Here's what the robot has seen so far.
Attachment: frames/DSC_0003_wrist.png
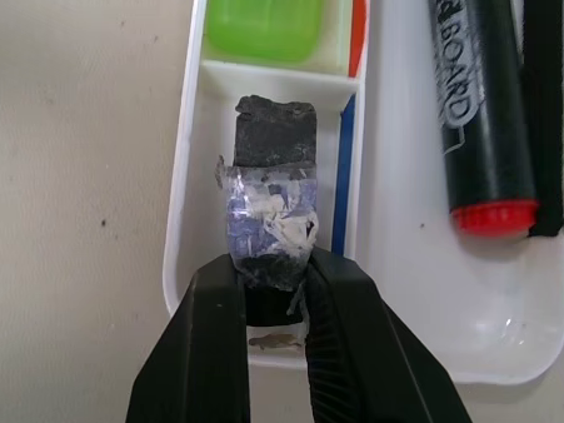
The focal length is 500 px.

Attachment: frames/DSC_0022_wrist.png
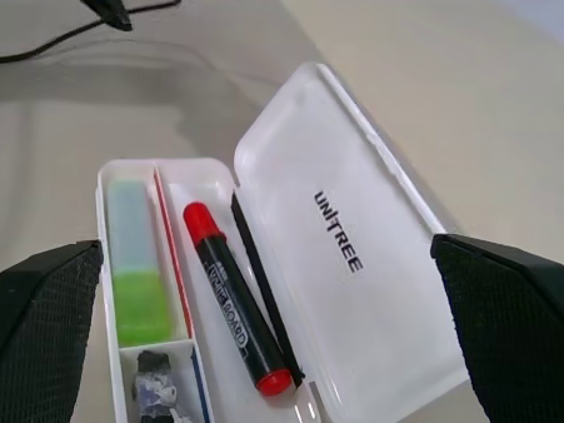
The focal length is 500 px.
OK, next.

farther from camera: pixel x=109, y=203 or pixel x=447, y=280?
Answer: pixel x=109, y=203
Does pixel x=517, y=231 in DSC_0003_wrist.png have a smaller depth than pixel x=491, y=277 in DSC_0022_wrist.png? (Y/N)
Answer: N
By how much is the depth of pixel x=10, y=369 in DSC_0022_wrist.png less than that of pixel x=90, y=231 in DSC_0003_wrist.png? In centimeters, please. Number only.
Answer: 5.6
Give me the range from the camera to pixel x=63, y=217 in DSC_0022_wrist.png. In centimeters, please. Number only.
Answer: 29.1
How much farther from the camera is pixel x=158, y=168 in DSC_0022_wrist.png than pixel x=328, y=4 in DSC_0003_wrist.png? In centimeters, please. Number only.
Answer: 20.6
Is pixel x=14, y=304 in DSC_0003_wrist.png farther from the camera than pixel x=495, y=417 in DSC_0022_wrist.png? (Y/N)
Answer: Y
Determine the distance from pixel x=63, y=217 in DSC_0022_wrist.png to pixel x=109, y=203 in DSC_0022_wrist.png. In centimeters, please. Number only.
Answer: 3.1
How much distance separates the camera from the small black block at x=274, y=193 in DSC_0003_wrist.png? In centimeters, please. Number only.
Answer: 9.3
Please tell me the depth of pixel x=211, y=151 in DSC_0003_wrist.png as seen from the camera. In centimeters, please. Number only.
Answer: 11.6
